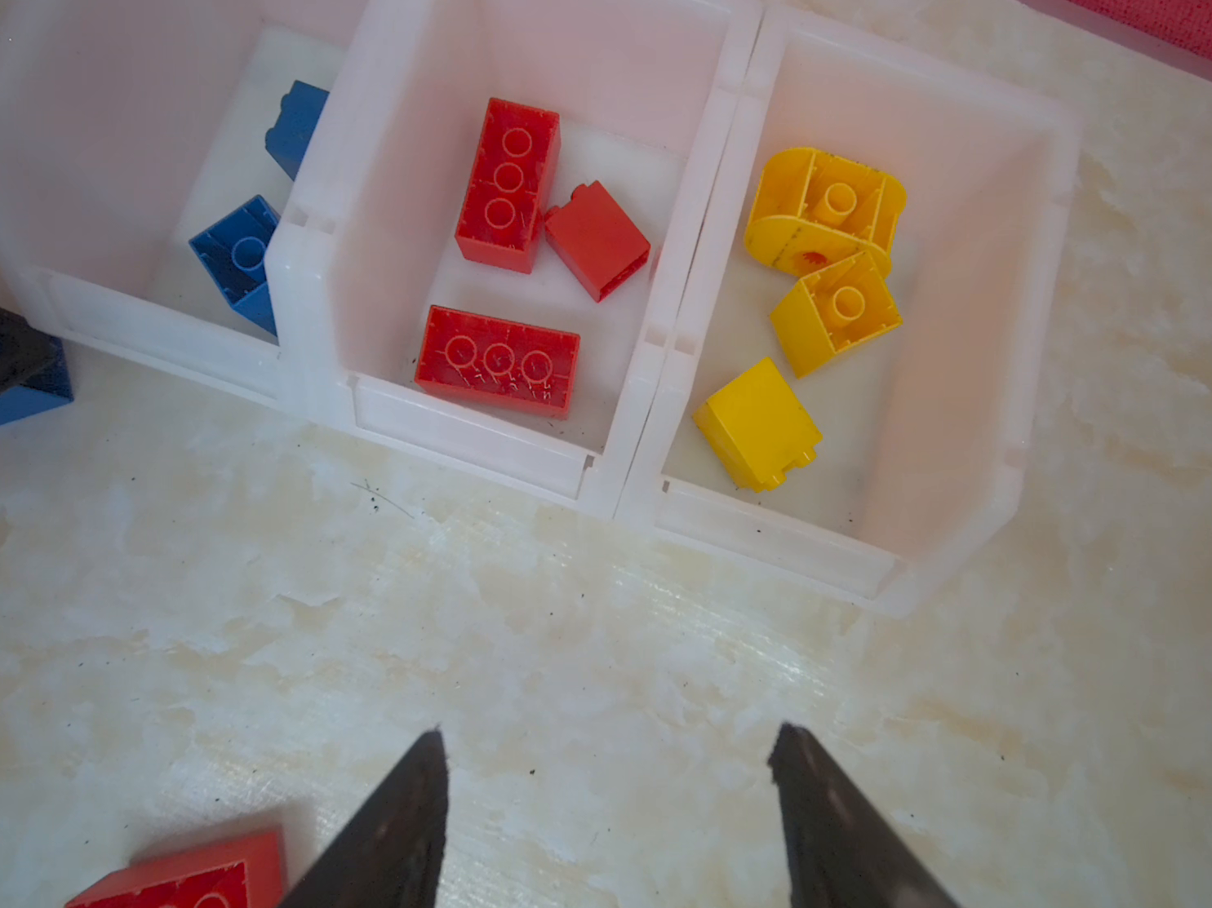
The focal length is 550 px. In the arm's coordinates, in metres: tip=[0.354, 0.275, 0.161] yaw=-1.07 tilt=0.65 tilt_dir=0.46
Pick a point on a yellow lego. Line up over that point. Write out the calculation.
Yellow lego: at (753, 420)
Where the gripper would land: (593, 636)
Error right in the picture ≈ 0.063 m
Error up in the picture ≈ 0.083 m
Picture right, in the arm's axes = (cos(yaw), sin(yaw)) = (cos(-1.07), sin(-1.07)) = (0.480, -0.877)
Picture up, in the arm's axes = (-sin(yaw), cos(yaw)) = (0.877, 0.480)
Move = error right * picture right + error up * picture up = 0.063 * (0.480, -0.877) + 0.083 * (0.877, 0.480) = (0.103, -0.015) m
Target = tip + move = (0.354, 0.275) + (0.103, -0.015) = (0.457, 0.260) m
Distance to move = sqrt(0.103^2 + (-0.015)^2) = 0.104 m
Lined up before moving (within 0.02 m)? 0.104 >= 0.02, so no
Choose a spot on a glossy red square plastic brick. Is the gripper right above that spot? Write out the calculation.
Glossy red square plastic brick: at (503, 362)
Where the gripper would land: (593, 636)
Error right in the picture ≈ -0.038 m
Error up in the picture ≈ 0.109 m
Picture right, in the arm's axes = (cos(yaw), sin(yaw)) = (cos(-1.07), sin(-1.07)) = (0.480, -0.877)
Picture up, in the arm's axes = (-sin(yaw), cos(yaw)) = (0.877, 0.480)
Move = error right * picture right + error up * picture up = -0.038 * (0.480, -0.877) + 0.109 * (0.877, 0.480) = (0.077, 0.086) m
Target = tip + move = (0.354, 0.275) + (0.077, 0.086) = (0.431, 0.361) m
Distance to move = sqrt(0.077^2 + 0.086^2) = 0.115 m
Lined up (within 0.02 m)? 0.115 >= 0.02, so no
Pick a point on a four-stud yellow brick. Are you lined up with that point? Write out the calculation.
Four-stud yellow brick: at (835, 312)
Where the gripper would land: (593, 636)
Error right in the picture ≈ 0.095 m
Error up in the picture ≈ 0.121 m
Picture right, in the arm's axes = (cos(yaw), sin(yaw)) = (cos(-1.07), sin(-1.07)) = (0.480, -0.877)
Picture up, in the arm's axes = (-sin(yaw), cos(yaw)) = (0.877, 0.480)
Move = error right * picture right + error up * picture up = 0.095 * (0.480, -0.877) + 0.121 * (0.877, 0.480) = (0.152, -0.025) m
Target = tip + move = (0.354, 0.275) + (0.152, -0.025) = (0.506, 0.250) m
Distance to move = sqrt(0.152^2 + (-0.025)^2) = 0.154 m
Lined up (within 0.02 m)? 0.154 >= 0.02, so no
